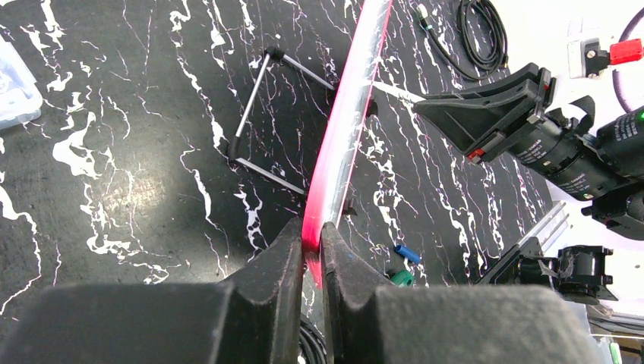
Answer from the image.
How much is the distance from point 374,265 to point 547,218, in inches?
approx 21.7 in
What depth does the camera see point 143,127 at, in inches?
12.0 in.
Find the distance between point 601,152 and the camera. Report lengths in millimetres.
It's about 306 mm away.
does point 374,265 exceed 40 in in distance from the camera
No.
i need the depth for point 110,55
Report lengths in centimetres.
Looks like 29.8 cm.
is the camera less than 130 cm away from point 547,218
Yes.
